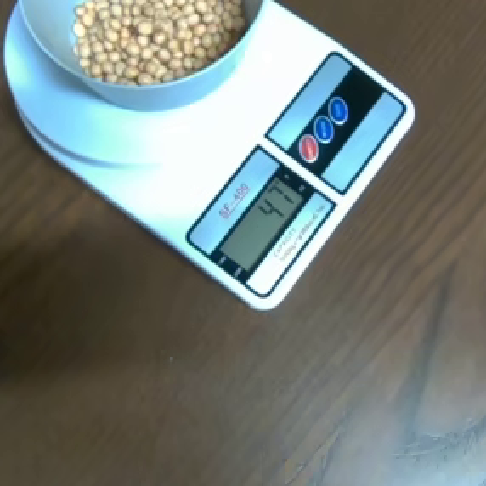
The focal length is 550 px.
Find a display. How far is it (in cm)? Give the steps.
Pixel: (276, 204)
Edge pixels: (233, 261), (290, 187)
Apparent size = √((290 - 233)² + (261 - 187)²) = 93 px
Real size ≈ 5.2 cm
Depth = focal length · real size / apparent size = 550 · 5.2 / 93 = 30.8 cm
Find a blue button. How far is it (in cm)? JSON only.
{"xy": [337, 106], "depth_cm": 31.5}
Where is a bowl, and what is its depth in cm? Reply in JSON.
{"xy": [53, 0], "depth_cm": 27.5}
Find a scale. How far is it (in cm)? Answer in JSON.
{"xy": [238, 172], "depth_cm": 30.4}
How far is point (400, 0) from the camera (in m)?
0.350
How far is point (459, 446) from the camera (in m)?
0.296
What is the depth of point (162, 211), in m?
0.298
